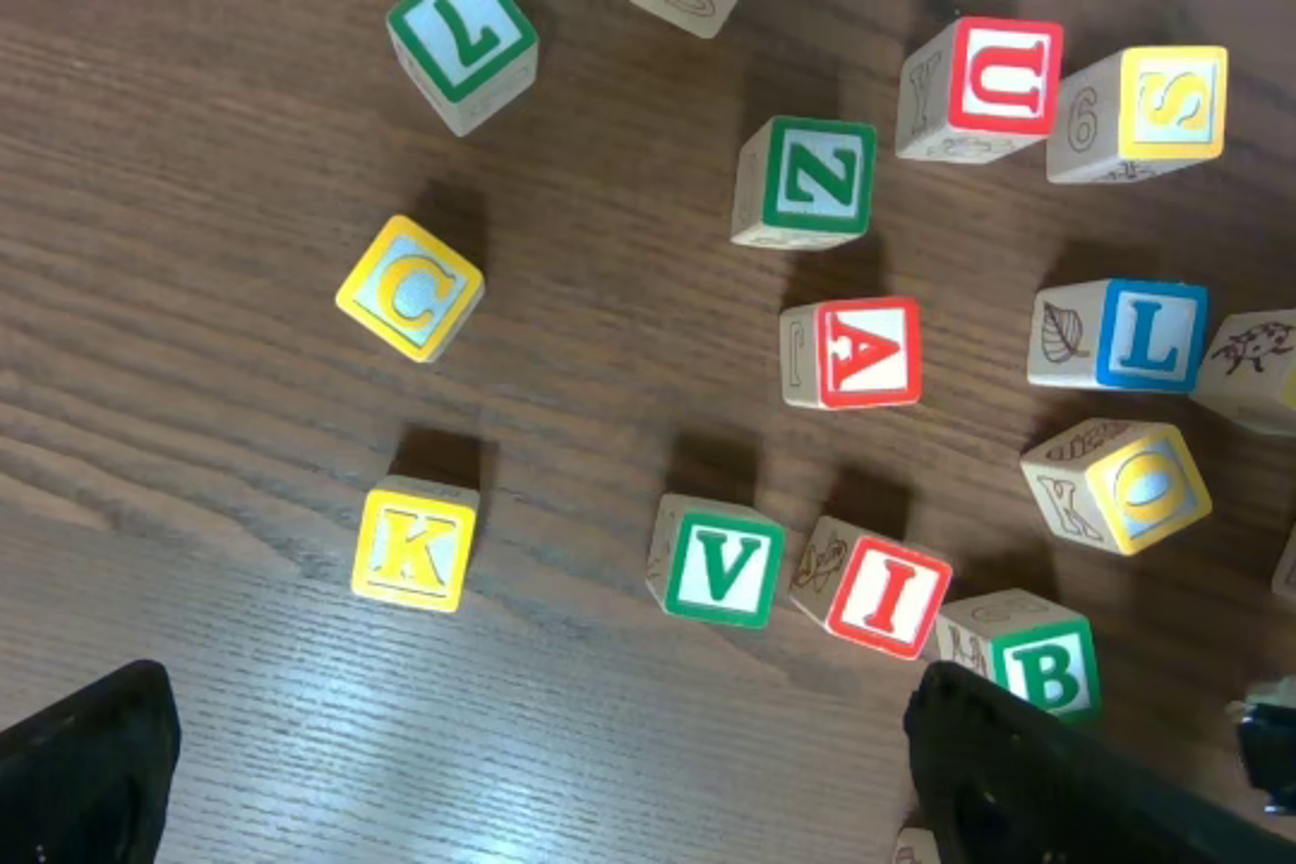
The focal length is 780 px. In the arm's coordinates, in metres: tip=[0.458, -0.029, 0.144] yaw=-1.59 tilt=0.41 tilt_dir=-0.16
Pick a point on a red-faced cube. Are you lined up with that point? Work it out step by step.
Red-faced cube: at (980, 75)
Spot straight below the gripper: (503, 517)
Error right in the picture ~ 0.128 m
Error up in the picture ~ 0.125 m
Picture right, in the arm's axes = (cos(yaw), sin(yaw)) = (cos(-1.59), sin(-1.59)) = (-0.019, -1.000)
Picture up, in the arm's axes = (-sin(yaw), cos(yaw)) = (1.000, -0.019)
Move = error right * picture right + error up * picture up = 0.128 * (-0.019, -1.000) + 0.125 * (1.000, -0.019) = (0.123, -0.130) m
Target = tip + move = (0.458, -0.029) + (0.123, -0.130) = (0.581, -0.159) m
Distance to move = sqrt(0.123**2 + (-0.130)**2) = 0.179 m
Lined up (within 0.02 m)? 0.179 >= 0.02, so no
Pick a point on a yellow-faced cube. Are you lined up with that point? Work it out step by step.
Yellow-faced cube: at (411, 291)
Spot straight below the gripper: (503, 517)
Error right in the picture ~ -0.025 m
Error up in the picture ~ 0.066 m
Picture right, in the arm's axes = (cos(yaw), sin(yaw)) = (cos(-1.59), sin(-1.59)) = (-0.019, -1.000)
Picture up, in the arm's axes = (-sin(yaw), cos(yaw)) = (1.000, -0.019)
Move = error right * picture right + error up * picture up = -0.025 * (-0.019, -1.000) + 0.066 * (1.000, -0.019) = (0.066, 0.024) m
Target = tip + move = (0.458, -0.029) + (0.066, 0.024) = (0.524, -0.005) m
Distance to move = sqrt(0.066**2 + 0.024**2) = 0.070 m
Lined up (within 0.02 m)? 0.070 >= 0.02, so no
